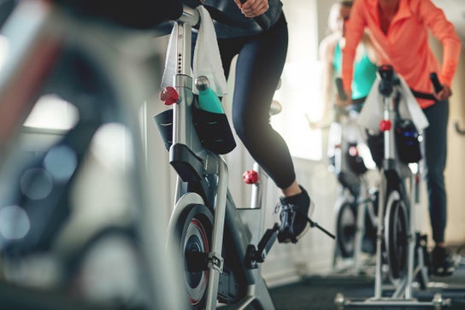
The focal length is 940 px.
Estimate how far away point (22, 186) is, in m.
2.229
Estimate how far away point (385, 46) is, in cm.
545.8
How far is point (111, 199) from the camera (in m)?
2.158
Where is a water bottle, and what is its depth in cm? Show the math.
Pixel: (208, 96)
Edges: (197, 78), (217, 113)
Span in pixels = √((217 - 197)² + (113 - 78)²) = 40 px
Actual span ≈ 14.8 cm
Depth = focal length × actual span / span in pixels = 940 × 14.8 / 40 = 347.8 cm
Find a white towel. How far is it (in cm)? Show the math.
Pixel: (201, 56)
Edges: (197, 8), (216, 94)
Span in pixels = √((216 - 197)² + (94 - 8)²) = 88 px
Actual span ≈ 32.1 cm
Depth = focal length × actual span / span in pixels = 940 × 32.1 / 88 = 342.9 cm
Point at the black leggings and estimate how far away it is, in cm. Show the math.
Pixel: (259, 97)
Edges: (252, 36), (278, 186)
Span in pixels = √((278 - 252)² + (186 - 36)²) = 152 px
Actual span ≈ 61.9 cm
Depth = focal length × actual span / span in pixels = 940 × 61.9 / 152 = 382.8 cm
